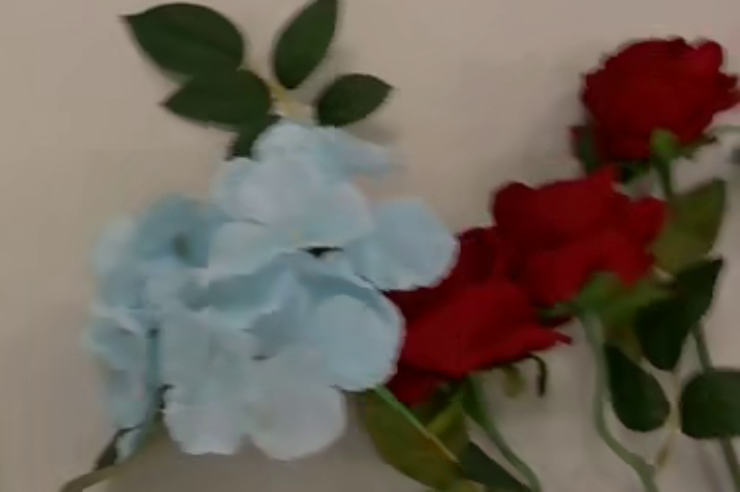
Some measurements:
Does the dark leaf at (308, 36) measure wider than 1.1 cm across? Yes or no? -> Yes.
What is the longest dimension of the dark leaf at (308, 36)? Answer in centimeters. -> 5.6 cm.
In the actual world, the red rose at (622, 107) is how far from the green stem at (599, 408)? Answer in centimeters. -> 15.7 cm.
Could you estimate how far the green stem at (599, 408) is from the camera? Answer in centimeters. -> 38.2 cm.
